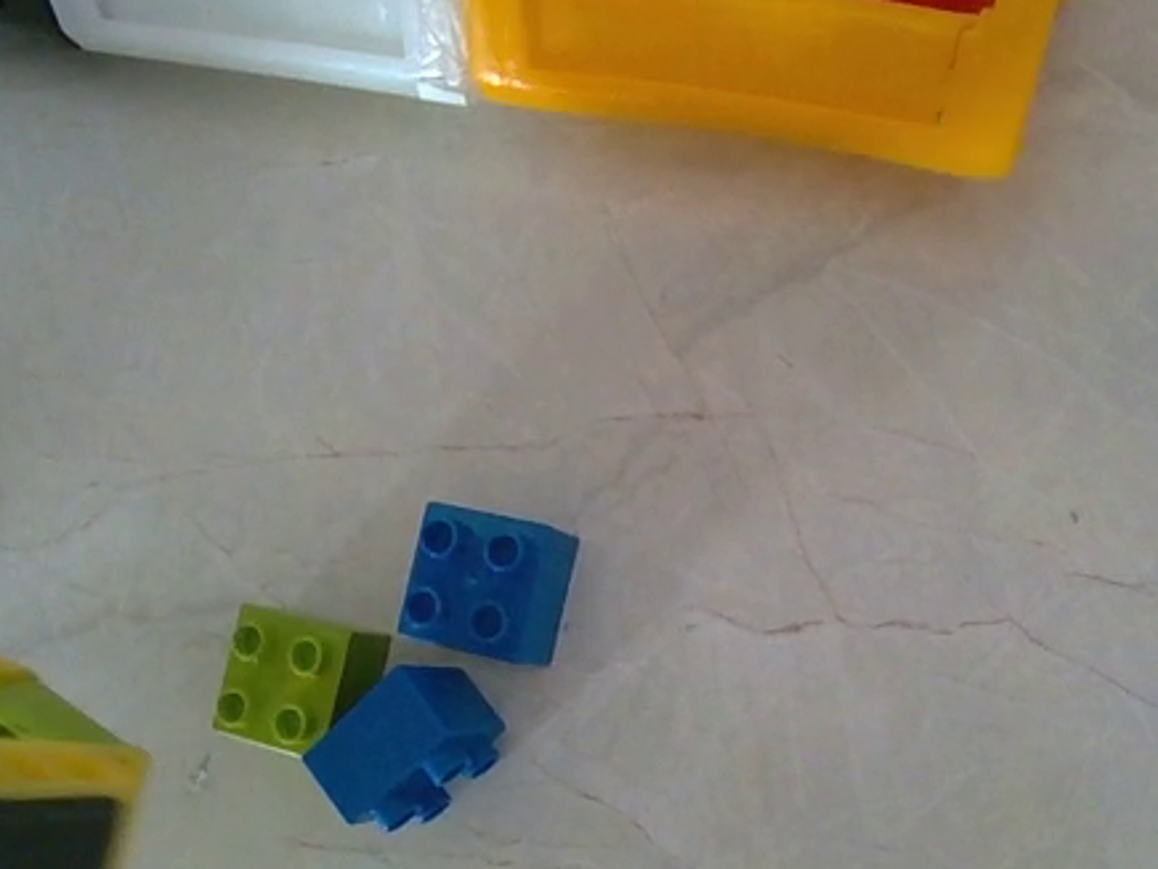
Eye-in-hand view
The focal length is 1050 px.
Operator: Along the camera's left-right direction, which way would the square blue brick located at 490,578 have to move to get farther from the green lego located at 296,673: right or left?
Robot: right
Operator: From the camera's view, can you rule out the green lego located at 296,673 being to the right of the square blue brick located at 490,578?
Robot: yes
